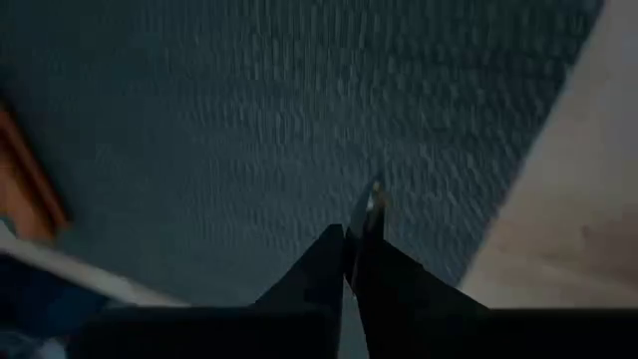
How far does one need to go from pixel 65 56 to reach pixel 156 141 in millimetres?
75

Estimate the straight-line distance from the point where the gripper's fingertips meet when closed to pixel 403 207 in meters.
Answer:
0.064

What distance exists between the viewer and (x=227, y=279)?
10.33 inches

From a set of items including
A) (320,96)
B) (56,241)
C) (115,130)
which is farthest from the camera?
(56,241)

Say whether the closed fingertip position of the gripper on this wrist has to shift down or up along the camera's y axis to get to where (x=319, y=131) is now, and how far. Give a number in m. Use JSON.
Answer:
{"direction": "up", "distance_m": 0.043}

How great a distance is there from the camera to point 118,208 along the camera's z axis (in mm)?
277

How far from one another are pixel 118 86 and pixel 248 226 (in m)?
0.119

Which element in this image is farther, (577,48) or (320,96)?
(320,96)

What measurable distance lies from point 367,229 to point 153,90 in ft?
0.523

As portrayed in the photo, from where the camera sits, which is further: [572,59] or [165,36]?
[165,36]

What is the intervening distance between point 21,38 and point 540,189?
310 millimetres

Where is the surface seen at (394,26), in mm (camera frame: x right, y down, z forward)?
(28, -59, 124)

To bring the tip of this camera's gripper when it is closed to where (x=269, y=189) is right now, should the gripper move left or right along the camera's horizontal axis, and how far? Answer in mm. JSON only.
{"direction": "left", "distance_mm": 40}

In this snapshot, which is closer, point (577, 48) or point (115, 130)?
point (577, 48)

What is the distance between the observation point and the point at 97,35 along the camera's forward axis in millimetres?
182

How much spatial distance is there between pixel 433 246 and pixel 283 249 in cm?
9.6

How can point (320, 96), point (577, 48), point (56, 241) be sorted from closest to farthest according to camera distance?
point (577, 48), point (320, 96), point (56, 241)

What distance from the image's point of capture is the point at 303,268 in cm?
7.1

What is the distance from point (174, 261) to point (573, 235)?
28.4cm

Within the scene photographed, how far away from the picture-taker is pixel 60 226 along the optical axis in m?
0.323

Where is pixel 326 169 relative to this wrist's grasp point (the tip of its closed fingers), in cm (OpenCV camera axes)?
(-0.7, -2.5, 5.9)

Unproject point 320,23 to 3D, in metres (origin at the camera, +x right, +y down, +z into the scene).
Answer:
(0.000, -0.065, 0.132)

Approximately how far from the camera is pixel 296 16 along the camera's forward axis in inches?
5.28

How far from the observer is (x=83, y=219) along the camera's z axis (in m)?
0.314

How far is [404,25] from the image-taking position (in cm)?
12.2

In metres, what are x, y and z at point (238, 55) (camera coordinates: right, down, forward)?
(-0.039, -0.059, 0.153)

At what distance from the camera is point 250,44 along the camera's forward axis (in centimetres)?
14.7
